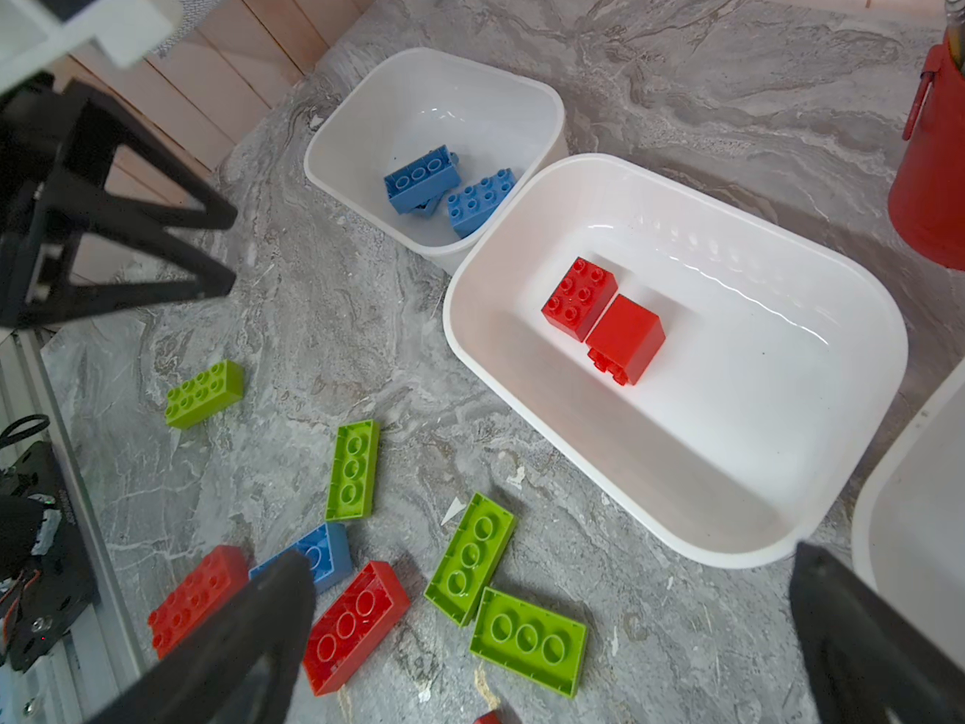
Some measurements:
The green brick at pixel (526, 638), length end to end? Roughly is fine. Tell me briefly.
6 centimeters, roughly.
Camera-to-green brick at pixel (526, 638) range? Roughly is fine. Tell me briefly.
Roughly 28 centimeters.
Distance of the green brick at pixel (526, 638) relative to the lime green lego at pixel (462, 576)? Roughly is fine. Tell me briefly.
Best guess: 5 centimeters.
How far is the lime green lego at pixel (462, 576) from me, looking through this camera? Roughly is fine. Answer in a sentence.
The camera is 31 centimeters from the lime green lego at pixel (462, 576).
